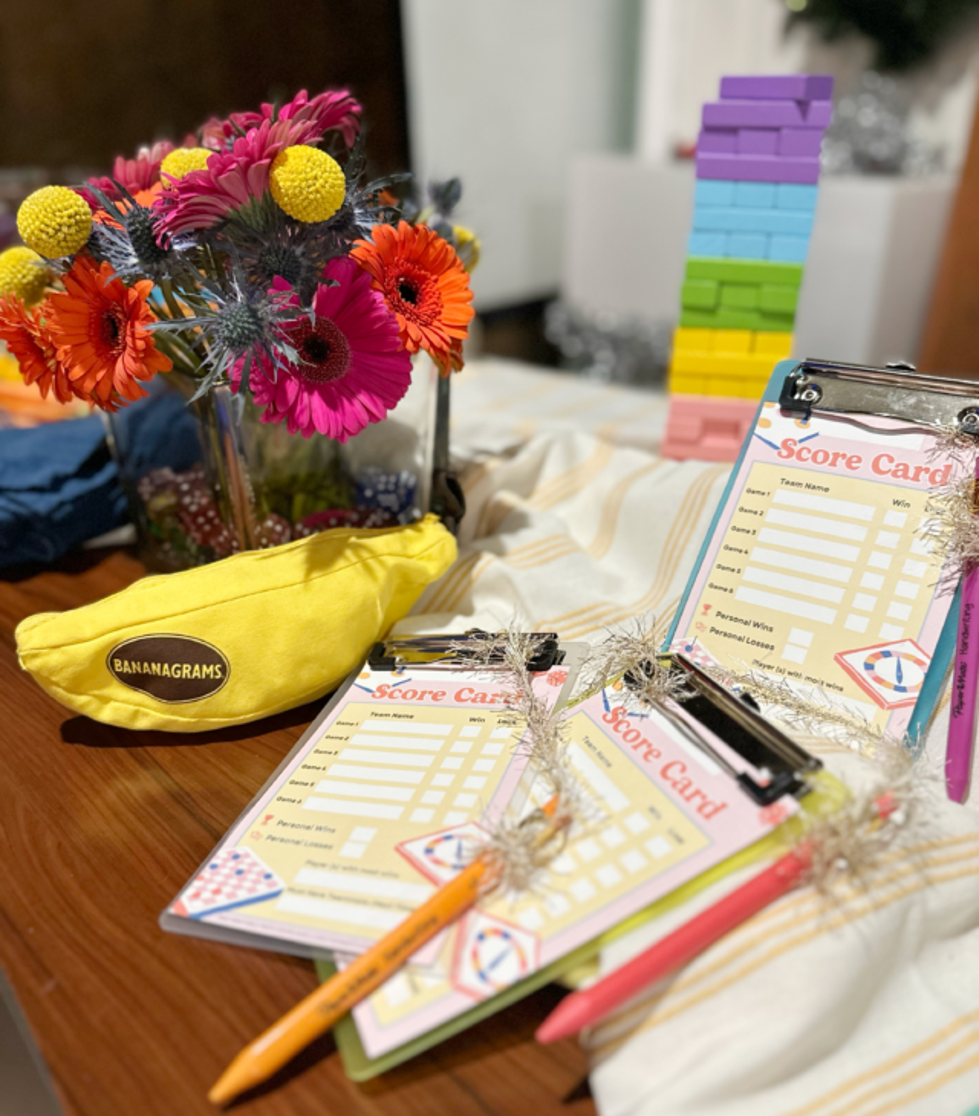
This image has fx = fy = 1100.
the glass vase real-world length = 0.17 metres.
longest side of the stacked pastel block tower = 0.22 metres.
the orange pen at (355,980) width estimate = 0.01 metres.
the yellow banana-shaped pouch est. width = 0.07 metres.
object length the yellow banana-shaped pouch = 0.19 metres.
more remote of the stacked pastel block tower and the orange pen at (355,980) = The stacked pastel block tower.
